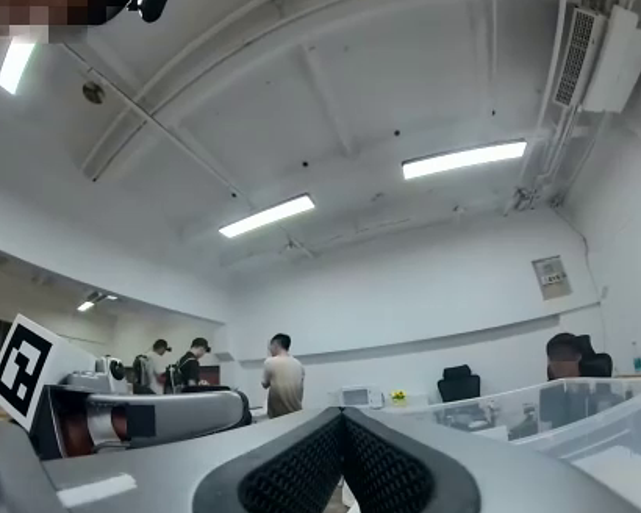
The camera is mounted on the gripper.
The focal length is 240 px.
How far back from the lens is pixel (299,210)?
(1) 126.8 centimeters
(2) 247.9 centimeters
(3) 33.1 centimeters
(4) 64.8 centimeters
(2) 247.9 centimeters
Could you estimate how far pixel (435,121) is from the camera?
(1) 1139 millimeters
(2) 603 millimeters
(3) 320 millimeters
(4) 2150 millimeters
(4) 2150 millimeters
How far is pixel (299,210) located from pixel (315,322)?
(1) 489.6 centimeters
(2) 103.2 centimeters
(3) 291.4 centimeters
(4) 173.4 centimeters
(4) 173.4 centimeters
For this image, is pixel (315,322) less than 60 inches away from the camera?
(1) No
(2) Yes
(1) No
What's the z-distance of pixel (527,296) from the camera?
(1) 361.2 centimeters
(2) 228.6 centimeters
(2) 228.6 centimeters
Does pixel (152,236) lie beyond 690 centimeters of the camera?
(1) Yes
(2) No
(2) No
